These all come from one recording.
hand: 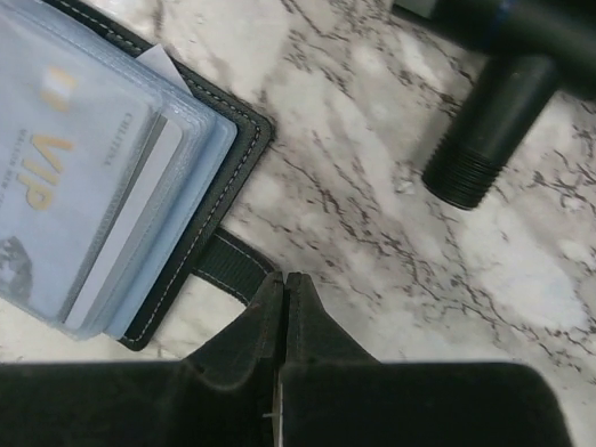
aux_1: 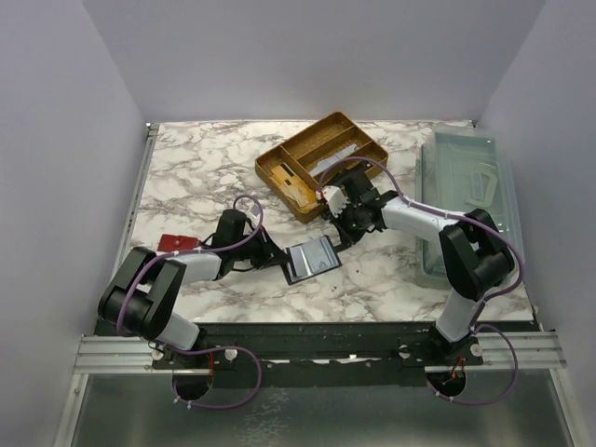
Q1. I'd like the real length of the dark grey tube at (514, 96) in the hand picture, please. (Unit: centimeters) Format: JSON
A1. {"answer_cm": 4.3}

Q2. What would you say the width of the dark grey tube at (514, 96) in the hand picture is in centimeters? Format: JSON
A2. {"answer_cm": 1.8}

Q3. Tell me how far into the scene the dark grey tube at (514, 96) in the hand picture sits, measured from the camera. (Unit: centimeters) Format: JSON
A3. {"answer_cm": 11.4}

